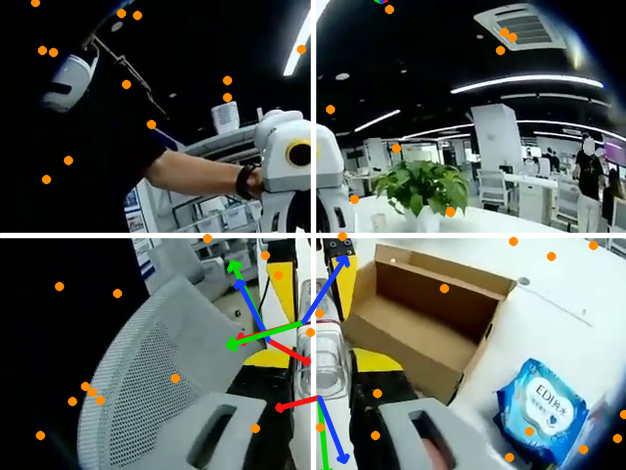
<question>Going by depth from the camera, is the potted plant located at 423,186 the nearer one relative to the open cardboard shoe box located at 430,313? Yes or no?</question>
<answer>no</answer>
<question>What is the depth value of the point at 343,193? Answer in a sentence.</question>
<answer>The distance between the camera and the point at 343,193 comes out to 19.8cm.</answer>
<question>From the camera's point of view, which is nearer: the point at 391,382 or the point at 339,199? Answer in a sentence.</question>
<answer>Of the point at 391,382 and the point at 339,199, the camera is closer to the point at 391,382.</answer>
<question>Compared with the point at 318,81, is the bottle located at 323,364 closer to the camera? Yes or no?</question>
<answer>yes</answer>
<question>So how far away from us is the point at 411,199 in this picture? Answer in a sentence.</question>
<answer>Along the camera's viewing axis, the point at 411,199 is 61.8cm out.</answer>
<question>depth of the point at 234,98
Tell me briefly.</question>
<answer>The point at 234,98 appears at a camera distance of 247.3cm.</answer>
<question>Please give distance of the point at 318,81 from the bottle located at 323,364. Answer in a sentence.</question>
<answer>A string stretched from the point at 318,81 to the bottle located at 323,364 would measure 381.5cm.</answer>
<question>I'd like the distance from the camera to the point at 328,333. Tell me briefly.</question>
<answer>The camera is separated from the point at 328,333 by 11.0cm.</answer>
